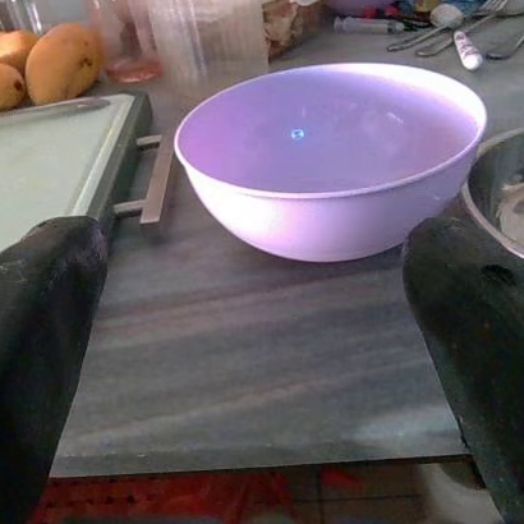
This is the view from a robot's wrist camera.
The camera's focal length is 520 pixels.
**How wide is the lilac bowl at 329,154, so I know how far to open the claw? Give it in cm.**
11.5 cm

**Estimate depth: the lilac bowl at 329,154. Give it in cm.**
28.5 cm

